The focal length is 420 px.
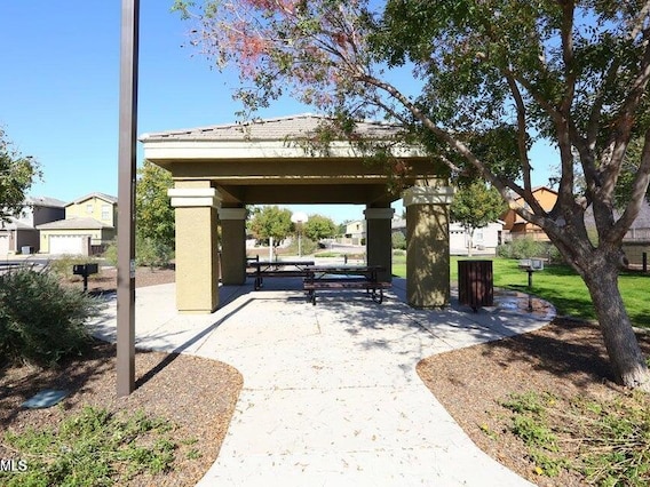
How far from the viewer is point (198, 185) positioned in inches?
371

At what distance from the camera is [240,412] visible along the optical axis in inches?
168

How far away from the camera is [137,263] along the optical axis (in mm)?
21865

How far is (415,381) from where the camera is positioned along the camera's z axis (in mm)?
5110

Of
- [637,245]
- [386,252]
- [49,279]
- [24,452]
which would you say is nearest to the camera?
[24,452]

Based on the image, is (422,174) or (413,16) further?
(422,174)

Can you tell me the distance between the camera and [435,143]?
660 cm

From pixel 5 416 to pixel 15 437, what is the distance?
0.63 m

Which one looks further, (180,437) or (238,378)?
(238,378)

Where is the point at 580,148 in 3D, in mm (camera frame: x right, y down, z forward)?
(3295, -1234, 5493)

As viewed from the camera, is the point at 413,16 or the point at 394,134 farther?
the point at 394,134

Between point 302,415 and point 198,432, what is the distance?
1016 mm

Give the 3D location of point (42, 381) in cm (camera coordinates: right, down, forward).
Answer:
(-346, 169, 500)

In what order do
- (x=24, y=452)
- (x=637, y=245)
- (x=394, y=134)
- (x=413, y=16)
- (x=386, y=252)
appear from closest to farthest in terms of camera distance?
(x=24, y=452) < (x=413, y=16) < (x=394, y=134) < (x=386, y=252) < (x=637, y=245)

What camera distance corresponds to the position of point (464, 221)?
3709cm

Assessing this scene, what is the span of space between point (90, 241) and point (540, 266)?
44106 mm

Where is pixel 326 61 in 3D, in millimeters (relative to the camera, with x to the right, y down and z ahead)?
(23, -2912, 6653)

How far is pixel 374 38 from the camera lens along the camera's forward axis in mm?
6031

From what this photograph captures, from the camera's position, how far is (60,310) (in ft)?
19.0

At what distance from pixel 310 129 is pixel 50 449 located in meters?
7.72

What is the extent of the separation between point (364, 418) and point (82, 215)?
2121 inches

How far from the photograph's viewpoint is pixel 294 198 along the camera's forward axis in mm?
15540

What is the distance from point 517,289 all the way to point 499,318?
578 centimetres
